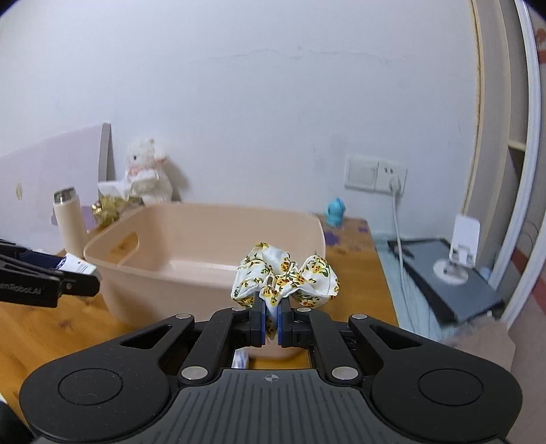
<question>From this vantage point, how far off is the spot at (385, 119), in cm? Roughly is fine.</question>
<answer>57cm</answer>
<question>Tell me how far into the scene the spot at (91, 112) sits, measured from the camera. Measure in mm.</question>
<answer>699mm</answer>
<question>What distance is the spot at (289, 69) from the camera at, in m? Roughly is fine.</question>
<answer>0.56m</answer>
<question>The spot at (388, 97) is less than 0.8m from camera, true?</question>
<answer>yep</answer>
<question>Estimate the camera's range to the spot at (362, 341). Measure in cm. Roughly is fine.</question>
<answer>8cm</answer>
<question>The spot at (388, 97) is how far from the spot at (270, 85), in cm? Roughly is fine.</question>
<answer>32cm</answer>
